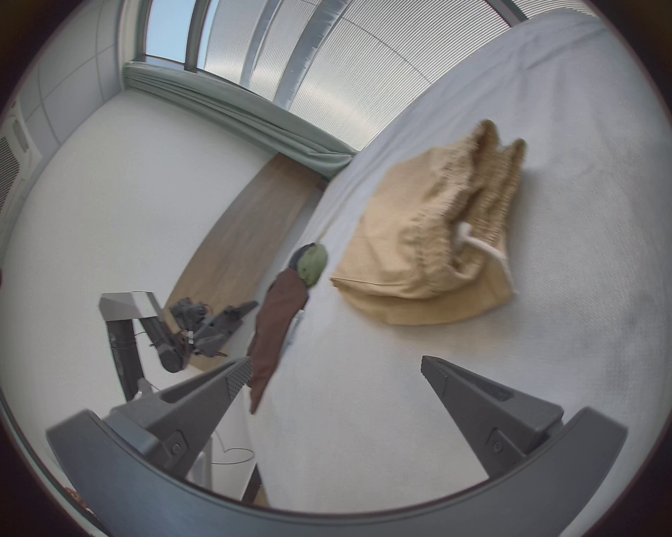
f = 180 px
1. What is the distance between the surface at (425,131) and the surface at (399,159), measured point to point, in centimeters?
9.7 centimeters.
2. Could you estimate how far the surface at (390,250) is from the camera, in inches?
7.0 inches.
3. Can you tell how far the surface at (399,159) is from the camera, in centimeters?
38.9 centimeters.
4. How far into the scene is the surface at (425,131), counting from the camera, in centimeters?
34.4 centimeters.
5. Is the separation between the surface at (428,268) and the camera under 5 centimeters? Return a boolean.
False
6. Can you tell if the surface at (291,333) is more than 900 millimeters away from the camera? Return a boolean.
False
